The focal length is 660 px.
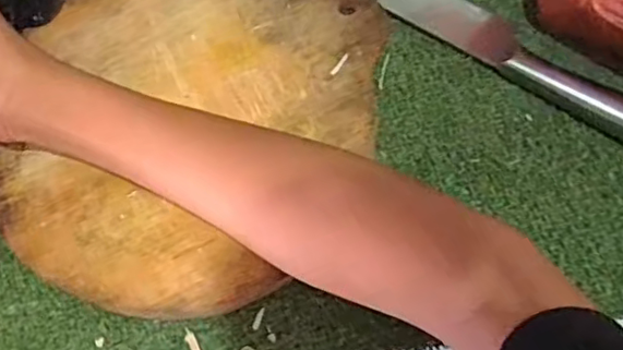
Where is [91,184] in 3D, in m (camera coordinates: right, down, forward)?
(-0.127, 0.006, 0.369)

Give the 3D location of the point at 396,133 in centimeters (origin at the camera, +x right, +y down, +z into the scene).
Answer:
(5.0, -2.6, 41.5)

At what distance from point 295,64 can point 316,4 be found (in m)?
0.052

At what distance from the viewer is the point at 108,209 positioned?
0.362 meters

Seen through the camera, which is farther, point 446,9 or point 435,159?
point 446,9

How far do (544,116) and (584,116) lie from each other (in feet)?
0.071

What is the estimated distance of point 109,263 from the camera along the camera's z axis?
349 millimetres

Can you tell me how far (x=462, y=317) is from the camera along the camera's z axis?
12.16 inches

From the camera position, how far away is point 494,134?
422mm

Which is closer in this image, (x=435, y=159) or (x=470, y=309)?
(x=470, y=309)

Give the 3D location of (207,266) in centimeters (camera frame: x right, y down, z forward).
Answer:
(-5.6, 4.8, 35.1)

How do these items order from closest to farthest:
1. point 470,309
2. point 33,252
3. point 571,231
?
point 470,309, point 33,252, point 571,231

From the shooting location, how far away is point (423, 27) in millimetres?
452

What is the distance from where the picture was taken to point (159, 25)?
0.420 meters

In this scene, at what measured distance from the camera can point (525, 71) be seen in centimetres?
43.0

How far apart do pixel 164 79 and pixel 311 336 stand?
0.176 meters

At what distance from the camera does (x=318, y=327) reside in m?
0.359

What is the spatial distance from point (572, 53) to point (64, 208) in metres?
0.341

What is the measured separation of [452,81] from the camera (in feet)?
1.431

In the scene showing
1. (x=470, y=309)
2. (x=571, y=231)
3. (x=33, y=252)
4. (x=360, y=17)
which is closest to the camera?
(x=470, y=309)

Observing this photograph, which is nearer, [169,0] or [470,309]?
[470,309]

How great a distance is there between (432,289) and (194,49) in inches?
8.24

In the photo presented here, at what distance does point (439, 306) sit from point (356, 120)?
133 millimetres
